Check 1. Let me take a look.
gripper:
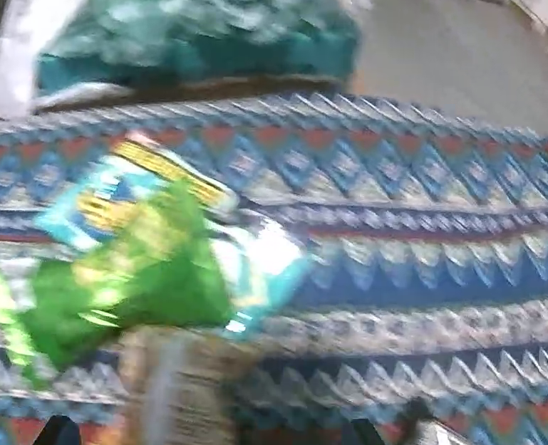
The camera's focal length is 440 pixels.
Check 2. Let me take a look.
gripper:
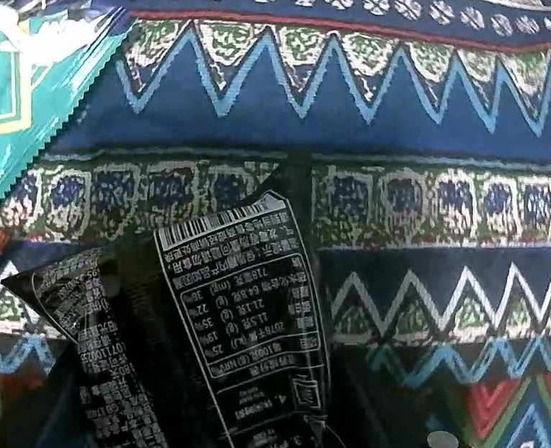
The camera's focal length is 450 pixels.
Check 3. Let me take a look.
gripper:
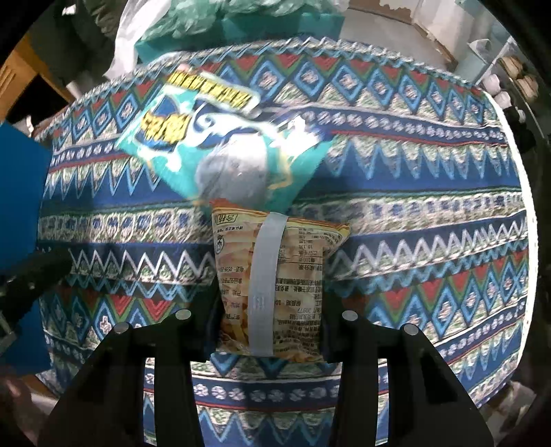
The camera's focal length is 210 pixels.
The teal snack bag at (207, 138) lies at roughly 5.3 in from the camera.
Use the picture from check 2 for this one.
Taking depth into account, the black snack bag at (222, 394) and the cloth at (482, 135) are 4.9 in apart.
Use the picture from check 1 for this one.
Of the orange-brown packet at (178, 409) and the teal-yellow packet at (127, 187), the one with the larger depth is the teal-yellow packet.
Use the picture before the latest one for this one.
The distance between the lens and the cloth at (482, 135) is 5.7 in.
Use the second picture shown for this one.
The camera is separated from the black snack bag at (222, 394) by 3.4 in.
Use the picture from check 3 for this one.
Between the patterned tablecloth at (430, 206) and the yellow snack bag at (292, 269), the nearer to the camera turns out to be the yellow snack bag.
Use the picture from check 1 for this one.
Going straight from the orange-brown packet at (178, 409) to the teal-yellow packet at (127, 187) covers 5.9 in.
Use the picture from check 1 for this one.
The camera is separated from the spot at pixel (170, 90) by 18.1 in.
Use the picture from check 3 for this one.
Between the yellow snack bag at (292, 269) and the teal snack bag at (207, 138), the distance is 4.3 in.
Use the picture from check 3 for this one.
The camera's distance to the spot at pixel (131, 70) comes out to 9.3 in.
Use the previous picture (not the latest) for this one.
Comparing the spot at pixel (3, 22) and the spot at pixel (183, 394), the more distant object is the spot at pixel (3, 22).
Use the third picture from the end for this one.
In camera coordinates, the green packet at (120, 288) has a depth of 8.0 in.
